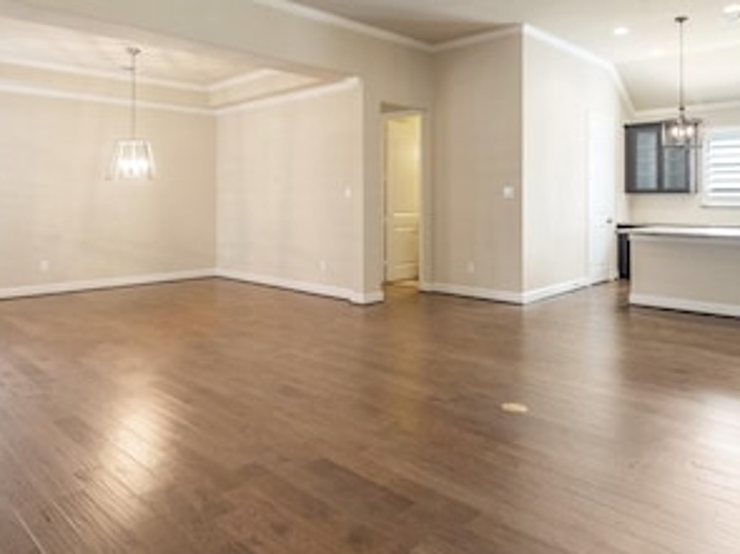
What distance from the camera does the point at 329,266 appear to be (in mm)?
7640

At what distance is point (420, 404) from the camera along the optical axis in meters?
3.66

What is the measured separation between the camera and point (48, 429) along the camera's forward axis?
349 centimetres

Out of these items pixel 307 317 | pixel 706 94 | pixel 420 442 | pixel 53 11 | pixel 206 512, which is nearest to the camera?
pixel 206 512

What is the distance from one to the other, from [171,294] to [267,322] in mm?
2413

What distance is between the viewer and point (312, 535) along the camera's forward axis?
2363mm

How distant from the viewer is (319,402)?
377cm

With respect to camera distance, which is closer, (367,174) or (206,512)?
(206,512)

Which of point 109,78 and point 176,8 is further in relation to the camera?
point 109,78

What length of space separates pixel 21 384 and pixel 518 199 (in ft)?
16.1

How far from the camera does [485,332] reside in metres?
5.42

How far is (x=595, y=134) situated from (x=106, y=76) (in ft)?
22.5

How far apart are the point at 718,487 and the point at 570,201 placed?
5342 millimetres

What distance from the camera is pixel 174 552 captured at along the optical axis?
230 cm

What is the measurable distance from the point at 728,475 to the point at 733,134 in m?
6.92

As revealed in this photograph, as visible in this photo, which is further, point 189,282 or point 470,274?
point 189,282

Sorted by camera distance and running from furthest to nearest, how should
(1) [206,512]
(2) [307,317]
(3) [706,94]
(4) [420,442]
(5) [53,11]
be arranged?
(3) [706,94]
(2) [307,317]
(5) [53,11]
(4) [420,442]
(1) [206,512]

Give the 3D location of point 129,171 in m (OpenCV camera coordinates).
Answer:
(-2.98, -1.40, 7.52)

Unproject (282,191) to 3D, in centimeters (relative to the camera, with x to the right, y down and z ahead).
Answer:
(-119, -127, 827)

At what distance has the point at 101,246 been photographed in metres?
8.46

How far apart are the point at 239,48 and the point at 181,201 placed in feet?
14.2

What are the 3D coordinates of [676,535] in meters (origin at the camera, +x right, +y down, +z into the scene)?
(1.15, 0.93, 2.25)

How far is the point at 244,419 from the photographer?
352 centimetres
